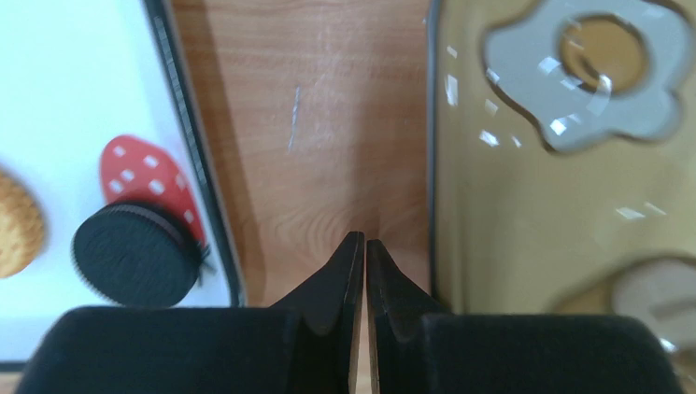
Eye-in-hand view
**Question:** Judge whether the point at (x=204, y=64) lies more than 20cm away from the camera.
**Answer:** No

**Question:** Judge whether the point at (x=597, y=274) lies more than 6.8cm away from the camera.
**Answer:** Yes

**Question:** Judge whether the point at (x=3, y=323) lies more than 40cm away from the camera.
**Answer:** No

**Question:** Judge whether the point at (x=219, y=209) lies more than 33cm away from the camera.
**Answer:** No

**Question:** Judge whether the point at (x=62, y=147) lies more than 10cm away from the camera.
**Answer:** Yes

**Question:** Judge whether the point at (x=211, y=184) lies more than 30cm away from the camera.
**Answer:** No

